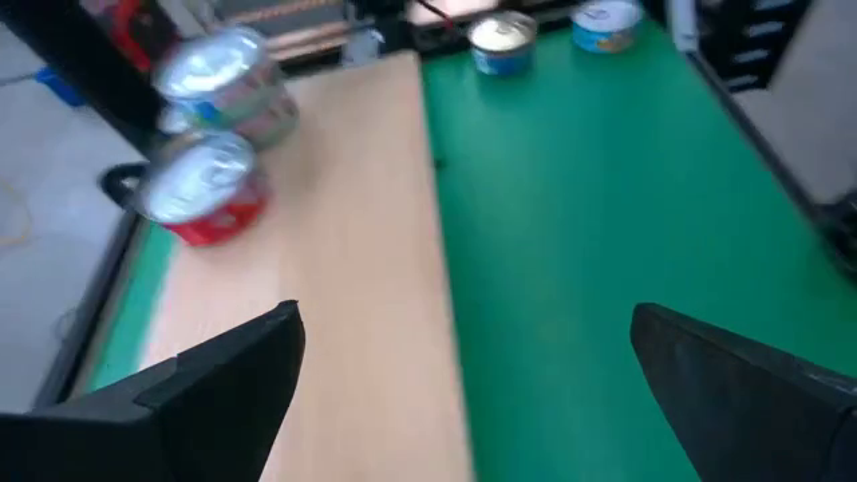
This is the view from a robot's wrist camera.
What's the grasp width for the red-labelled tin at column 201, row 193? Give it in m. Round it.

0.08 meters

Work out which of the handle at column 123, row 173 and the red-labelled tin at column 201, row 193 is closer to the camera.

the red-labelled tin

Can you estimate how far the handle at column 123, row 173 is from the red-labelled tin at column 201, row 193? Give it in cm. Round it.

41 centimeters

